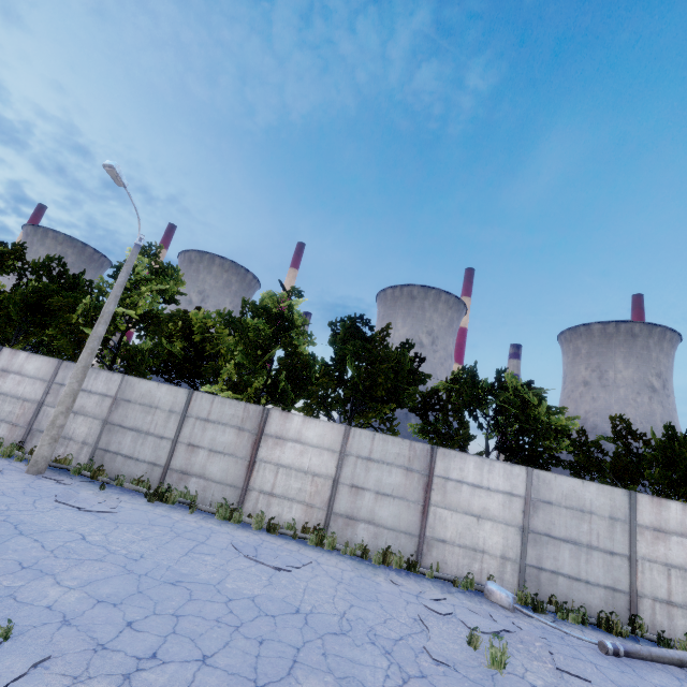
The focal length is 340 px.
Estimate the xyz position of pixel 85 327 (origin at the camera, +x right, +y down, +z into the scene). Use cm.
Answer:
(-1267, -76, 1686)

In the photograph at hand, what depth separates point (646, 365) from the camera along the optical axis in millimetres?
75938

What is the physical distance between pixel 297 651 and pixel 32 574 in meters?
4.45

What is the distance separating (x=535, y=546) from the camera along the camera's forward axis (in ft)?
34.5

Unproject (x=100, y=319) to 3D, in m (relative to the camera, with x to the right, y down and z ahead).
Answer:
(-8.73, -0.87, 12.34)

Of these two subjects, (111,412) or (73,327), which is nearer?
(111,412)

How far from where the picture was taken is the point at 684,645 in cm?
891

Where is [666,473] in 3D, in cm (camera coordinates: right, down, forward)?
(1383, 559, 1473)

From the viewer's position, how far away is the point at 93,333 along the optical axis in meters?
12.2

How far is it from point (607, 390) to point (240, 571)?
305 feet

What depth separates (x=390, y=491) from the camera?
448 inches

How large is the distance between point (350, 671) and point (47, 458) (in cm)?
1150

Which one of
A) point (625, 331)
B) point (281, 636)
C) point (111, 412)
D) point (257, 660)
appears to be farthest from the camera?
point (625, 331)

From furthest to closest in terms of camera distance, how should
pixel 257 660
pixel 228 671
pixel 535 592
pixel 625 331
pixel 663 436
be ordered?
1. pixel 625 331
2. pixel 663 436
3. pixel 535 592
4. pixel 257 660
5. pixel 228 671

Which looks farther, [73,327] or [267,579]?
[73,327]

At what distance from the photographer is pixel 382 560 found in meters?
10.3

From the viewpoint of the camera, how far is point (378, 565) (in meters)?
10.1

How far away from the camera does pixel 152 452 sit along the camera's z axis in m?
12.5

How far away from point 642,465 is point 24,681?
2193 cm

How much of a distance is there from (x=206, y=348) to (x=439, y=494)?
12831 mm

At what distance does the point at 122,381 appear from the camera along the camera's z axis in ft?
43.9

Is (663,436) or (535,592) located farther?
(663,436)

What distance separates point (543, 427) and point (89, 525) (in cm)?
1623
